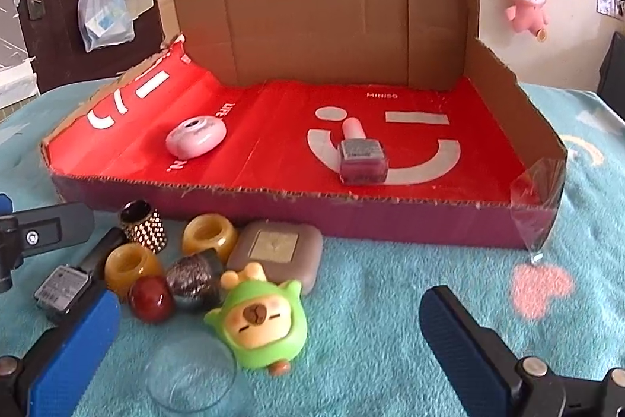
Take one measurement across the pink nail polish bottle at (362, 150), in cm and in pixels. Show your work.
Actual span ≈ 3.3 cm
Opposite edges: (338, 151), (383, 150)
Span in the image = √((383 - 338)² + (151 - 150)²) = 45 px
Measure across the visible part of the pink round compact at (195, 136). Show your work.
Actual span ≈ 5.4 cm
Opposite edges: (168, 150), (223, 122)
Span in the image = √((223 - 168)² + (150 - 122)²) = 62 px
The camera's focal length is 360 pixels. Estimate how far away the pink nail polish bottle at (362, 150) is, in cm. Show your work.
Depth = focal length · actual span / span in the image = 360 · 3.3 / 45 = 26.4 cm
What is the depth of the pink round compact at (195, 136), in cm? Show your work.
Depth = focal length · actual span / span in the image = 360 · 5.4 / 62 = 31.4 cm
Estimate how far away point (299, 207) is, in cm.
20.2
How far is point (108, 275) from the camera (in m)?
0.20
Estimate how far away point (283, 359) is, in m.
0.14
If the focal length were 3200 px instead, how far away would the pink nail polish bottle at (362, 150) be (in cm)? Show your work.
Depth = focal length · actual span / span in the image = 3200 · 3.3 / 45 = 234.7 cm
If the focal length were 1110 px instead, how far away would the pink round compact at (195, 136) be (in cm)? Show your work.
Depth = focal length · actual span / span in the image = 1110 · 5.4 / 62 = 96.7 cm
